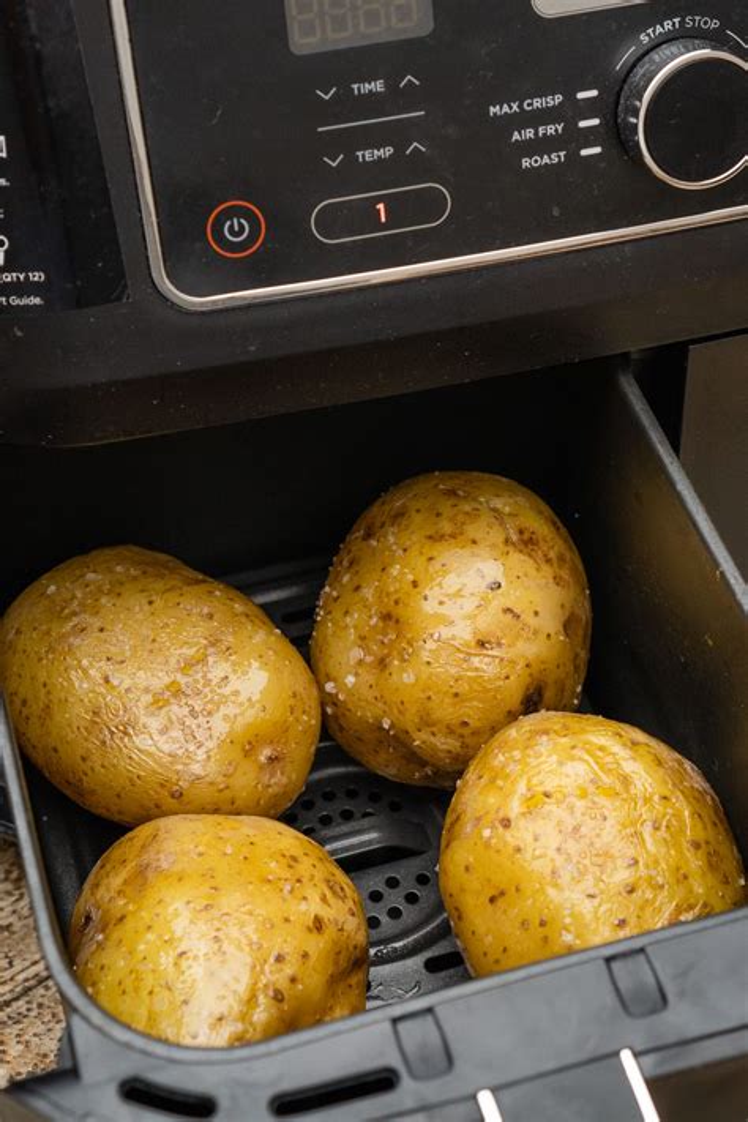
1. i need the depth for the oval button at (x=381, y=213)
0.536 m.
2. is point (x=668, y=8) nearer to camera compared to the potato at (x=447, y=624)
Yes.
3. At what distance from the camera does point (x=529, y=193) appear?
0.543 m.
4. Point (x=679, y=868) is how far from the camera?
0.553 m.
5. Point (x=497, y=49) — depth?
0.526 m.
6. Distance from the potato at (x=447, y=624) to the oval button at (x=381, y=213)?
0.138 m.
